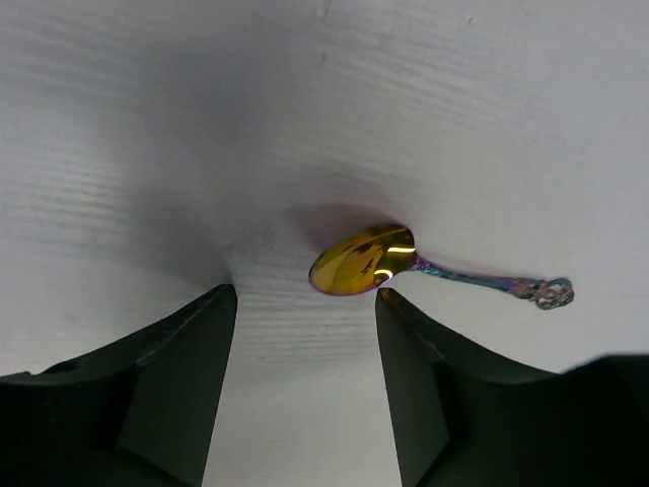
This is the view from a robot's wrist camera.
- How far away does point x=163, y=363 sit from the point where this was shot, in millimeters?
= 83
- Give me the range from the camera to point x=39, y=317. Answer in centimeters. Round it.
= 13
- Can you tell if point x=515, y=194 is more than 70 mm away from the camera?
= Yes
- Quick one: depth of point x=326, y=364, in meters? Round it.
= 0.19
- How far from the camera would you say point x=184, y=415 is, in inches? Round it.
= 4
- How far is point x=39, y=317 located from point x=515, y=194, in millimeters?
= 183
